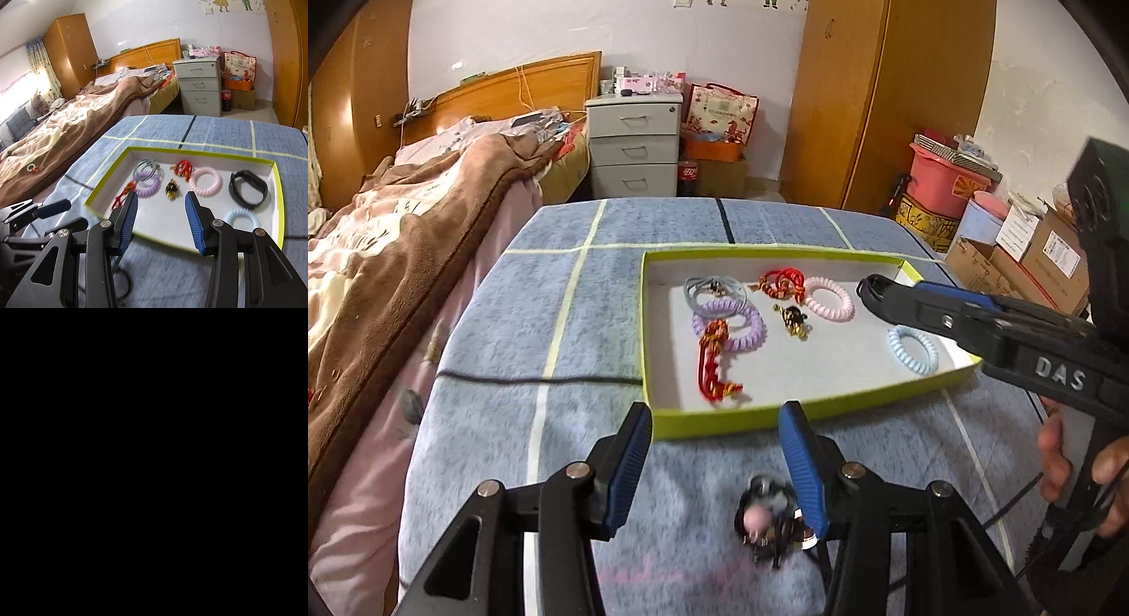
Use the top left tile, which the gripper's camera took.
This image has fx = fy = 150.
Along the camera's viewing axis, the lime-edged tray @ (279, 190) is 13.9 cm out.
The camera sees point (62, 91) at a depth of 217.6 cm.
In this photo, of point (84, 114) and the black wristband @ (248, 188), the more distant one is point (84, 114).
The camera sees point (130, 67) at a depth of 171.5 cm.
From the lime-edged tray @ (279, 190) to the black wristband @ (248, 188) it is 5.2 cm.
